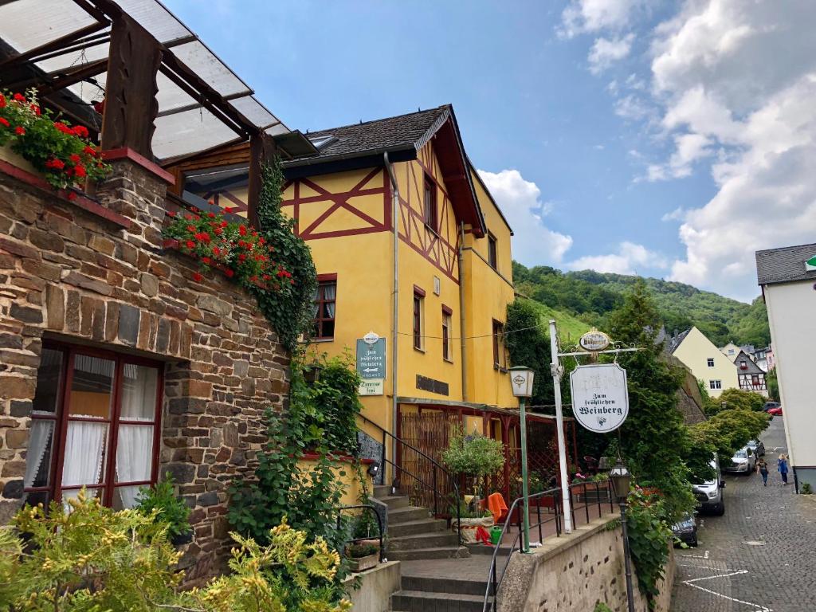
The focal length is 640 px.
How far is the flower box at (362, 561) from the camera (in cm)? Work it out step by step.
Edges: (349, 566), (379, 559)
Actual size ≈ 34.8 cm
Apparent size = sqrt((379 - 349)^2 + (566 - 559)^2) = 31 px
Depth = focal length * actual size / apparent size = 640 * 34.8 / 31 = 718.5 cm
